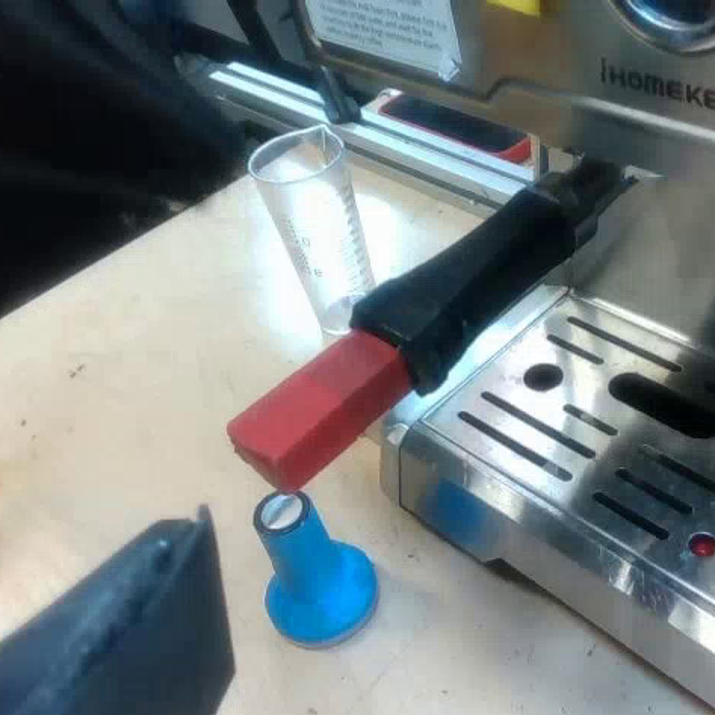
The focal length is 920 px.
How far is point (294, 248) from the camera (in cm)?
52.5
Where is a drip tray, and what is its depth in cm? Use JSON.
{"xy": [614, 439], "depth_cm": 40.0}
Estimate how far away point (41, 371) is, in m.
0.60
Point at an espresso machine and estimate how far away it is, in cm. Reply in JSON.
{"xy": [690, 91], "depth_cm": 21.2}
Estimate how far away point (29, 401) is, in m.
0.58
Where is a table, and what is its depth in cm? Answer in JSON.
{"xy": [115, 378], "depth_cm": 58.4}
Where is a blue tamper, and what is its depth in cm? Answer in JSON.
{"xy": [315, 582], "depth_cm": 39.9}
